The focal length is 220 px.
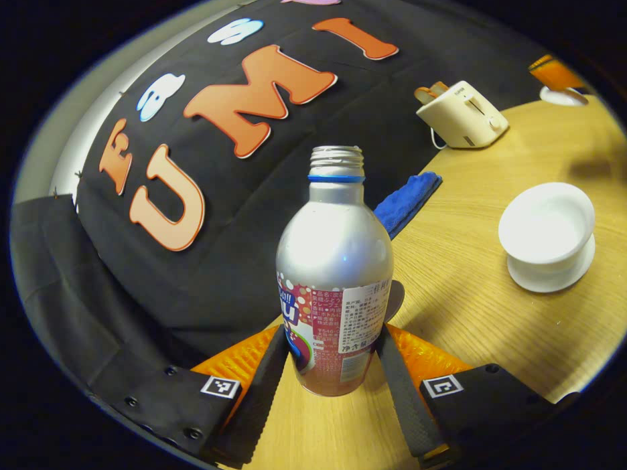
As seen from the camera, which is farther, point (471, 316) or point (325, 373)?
point (471, 316)

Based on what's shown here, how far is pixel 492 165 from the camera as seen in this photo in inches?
10.33

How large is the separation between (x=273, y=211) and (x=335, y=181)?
0.47 metres

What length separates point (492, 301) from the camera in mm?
119

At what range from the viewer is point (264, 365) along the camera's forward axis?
8.7cm

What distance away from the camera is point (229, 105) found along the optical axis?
17.85 inches

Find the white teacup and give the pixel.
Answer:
(547, 227)

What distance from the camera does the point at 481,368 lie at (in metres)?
0.05

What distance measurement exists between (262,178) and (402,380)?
0.54 meters

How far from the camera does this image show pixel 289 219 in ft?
1.83

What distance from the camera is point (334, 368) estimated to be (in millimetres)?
103

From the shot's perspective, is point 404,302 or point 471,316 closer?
point 471,316

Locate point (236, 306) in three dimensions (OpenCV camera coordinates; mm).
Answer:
(-250, 257, 623)

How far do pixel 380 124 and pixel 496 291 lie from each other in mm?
542

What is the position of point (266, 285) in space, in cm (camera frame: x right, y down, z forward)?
(-14.1, 16.9, 60.8)

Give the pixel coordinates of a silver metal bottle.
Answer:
[334, 264]

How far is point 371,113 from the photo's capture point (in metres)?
0.48

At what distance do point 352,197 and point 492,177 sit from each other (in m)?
0.32

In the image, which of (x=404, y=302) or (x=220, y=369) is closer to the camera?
(x=220, y=369)
